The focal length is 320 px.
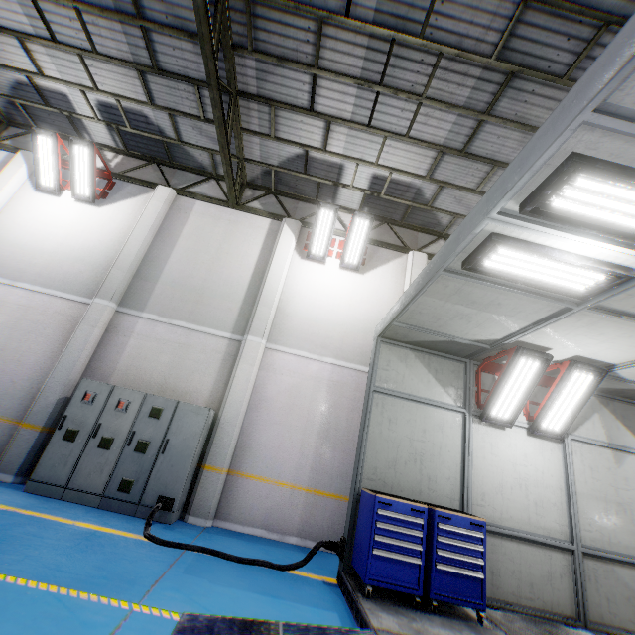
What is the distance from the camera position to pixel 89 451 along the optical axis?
20.6 ft

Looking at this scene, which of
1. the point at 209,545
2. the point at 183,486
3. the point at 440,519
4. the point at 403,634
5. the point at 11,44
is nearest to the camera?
the point at 403,634

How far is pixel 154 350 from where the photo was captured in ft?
25.7

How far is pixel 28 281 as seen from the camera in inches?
319

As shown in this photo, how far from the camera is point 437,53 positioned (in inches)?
241

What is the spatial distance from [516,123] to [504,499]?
7630mm

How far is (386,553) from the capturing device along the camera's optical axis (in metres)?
4.36

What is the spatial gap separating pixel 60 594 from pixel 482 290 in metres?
5.82

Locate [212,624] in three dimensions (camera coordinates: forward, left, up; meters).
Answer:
(3.09, 1.02, -2.99)

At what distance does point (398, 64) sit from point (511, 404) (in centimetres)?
705

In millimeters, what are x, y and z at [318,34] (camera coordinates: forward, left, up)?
(6203, -29, 5534)

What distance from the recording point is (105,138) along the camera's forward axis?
9.83 meters

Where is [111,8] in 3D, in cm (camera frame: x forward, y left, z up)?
(662, 429, 645)

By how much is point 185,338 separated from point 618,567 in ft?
31.8

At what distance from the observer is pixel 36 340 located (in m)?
7.58

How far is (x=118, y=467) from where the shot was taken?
246 inches

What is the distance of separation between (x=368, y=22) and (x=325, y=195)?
4480 millimetres

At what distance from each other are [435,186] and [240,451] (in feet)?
28.0

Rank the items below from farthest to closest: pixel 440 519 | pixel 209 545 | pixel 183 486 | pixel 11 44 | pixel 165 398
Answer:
pixel 11 44
pixel 165 398
pixel 183 486
pixel 209 545
pixel 440 519

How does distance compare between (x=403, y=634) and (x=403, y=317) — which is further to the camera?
(x=403, y=317)

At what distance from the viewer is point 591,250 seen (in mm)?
3340

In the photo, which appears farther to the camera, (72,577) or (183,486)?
(183,486)
